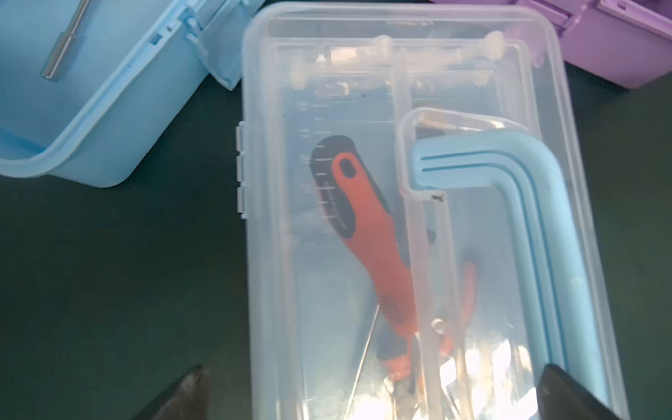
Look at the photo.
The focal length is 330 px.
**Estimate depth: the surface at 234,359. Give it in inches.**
9.1 inches

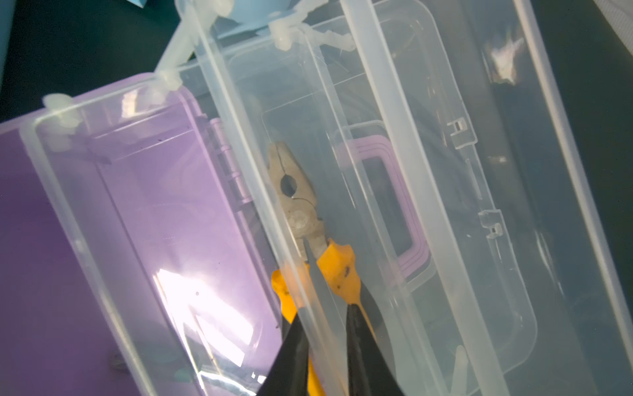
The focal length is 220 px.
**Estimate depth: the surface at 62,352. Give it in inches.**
7.5 inches

